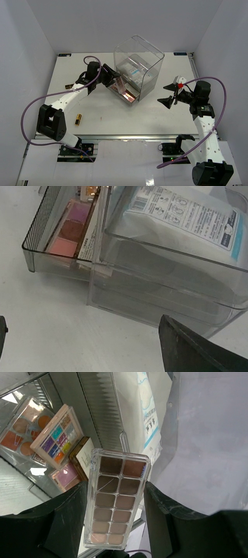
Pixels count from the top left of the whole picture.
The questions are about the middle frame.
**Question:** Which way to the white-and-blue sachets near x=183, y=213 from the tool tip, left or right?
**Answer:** Right

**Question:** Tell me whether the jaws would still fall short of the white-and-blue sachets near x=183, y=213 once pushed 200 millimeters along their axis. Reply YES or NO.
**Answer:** NO

